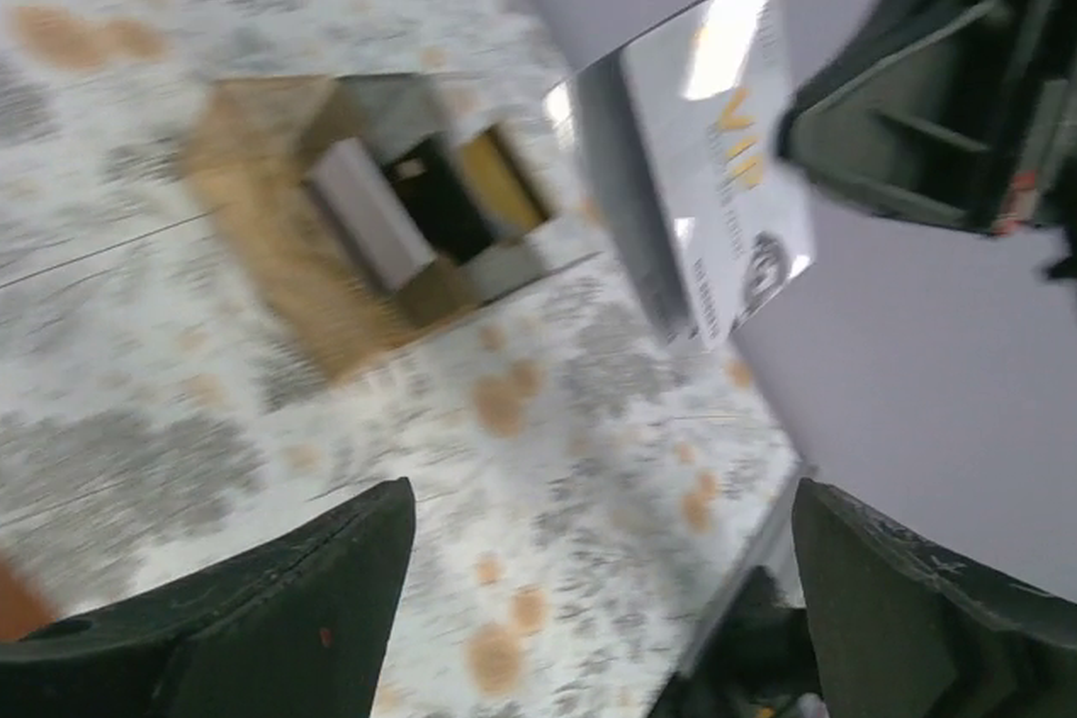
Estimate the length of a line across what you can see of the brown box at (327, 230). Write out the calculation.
Real span ≈ 17.1 cm
Edges: (235, 79), (399, 347)
Apparent span = sqrt((399 - 235)^2 + (347 - 79)^2) = 314 px
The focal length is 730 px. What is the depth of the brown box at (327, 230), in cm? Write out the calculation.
Distance = focal length * real span / apparent span = 730 * 17.1 / 314 = 39.8 cm
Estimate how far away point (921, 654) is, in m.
0.090
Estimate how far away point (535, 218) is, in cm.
57.8
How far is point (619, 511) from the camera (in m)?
0.569
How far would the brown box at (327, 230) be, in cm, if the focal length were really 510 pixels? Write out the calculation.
Distance = focal length * real span / apparent span = 510 * 17.1 / 314 = 27.8 cm
